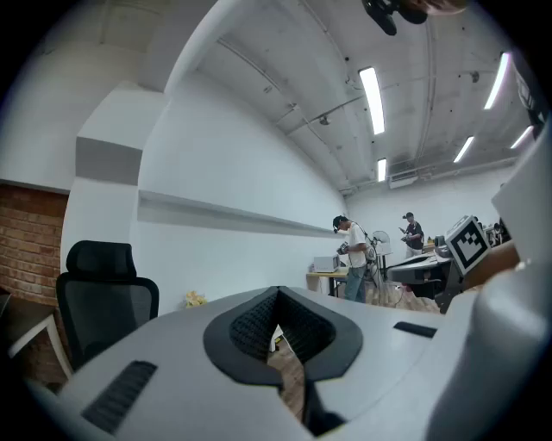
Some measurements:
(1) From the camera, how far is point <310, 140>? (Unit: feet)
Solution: 7.7 feet
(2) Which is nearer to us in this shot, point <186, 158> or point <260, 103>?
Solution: point <186, 158>
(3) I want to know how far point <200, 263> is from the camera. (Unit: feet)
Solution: 2.9 feet
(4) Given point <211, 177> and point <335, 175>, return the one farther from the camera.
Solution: point <335, 175>
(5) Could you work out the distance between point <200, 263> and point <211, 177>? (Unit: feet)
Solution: 2.2 feet
